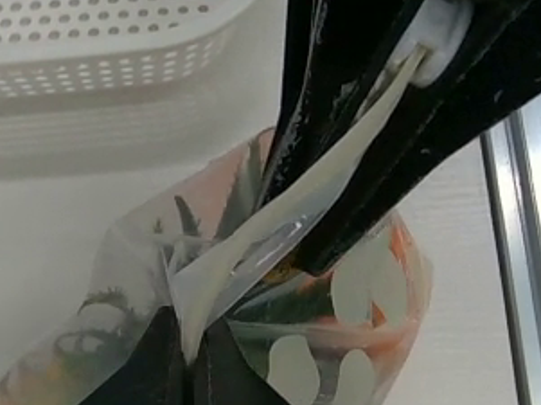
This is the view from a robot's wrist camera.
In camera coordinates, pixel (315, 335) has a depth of 17.8 centimeters.
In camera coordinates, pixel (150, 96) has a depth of 40.3 centimeters.
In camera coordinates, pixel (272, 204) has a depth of 12.9 centimeters.
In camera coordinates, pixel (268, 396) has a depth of 9.5 centimeters.
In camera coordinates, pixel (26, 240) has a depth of 37.7 centimeters.
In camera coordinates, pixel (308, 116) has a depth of 12.5 centimeters.
